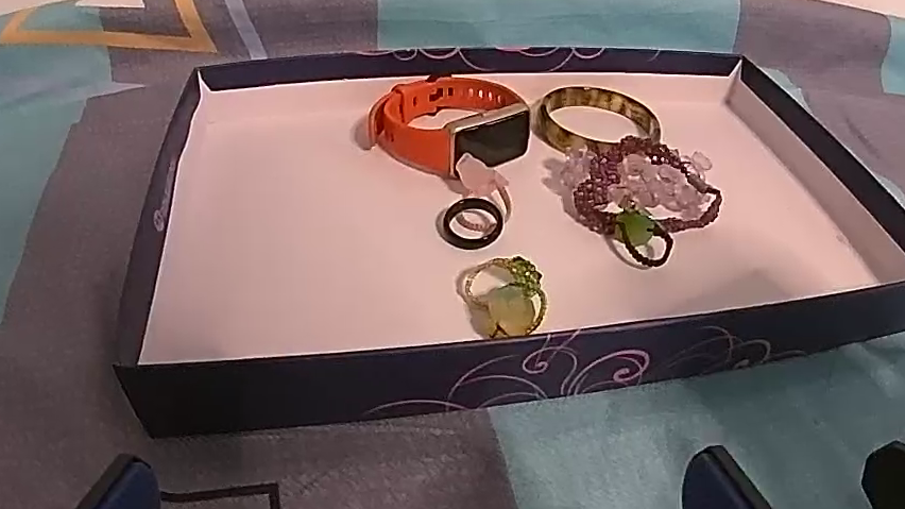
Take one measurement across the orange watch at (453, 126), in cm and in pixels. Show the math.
Real size ≈ 7.1 cm
Endpoints: (369, 126), (530, 126)
Apparent size = 530 - 369 = 161 px
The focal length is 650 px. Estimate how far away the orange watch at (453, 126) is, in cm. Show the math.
Depth = focal length × real size / apparent size = 650 × 7.1 / 161 = 28.7 cm
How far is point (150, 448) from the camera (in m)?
0.17
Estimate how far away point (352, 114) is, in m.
0.31
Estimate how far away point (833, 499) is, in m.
0.16
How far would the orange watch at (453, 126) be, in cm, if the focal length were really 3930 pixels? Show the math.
Depth = focal length × real size / apparent size = 3930 × 7.1 / 161 = 173.3 cm
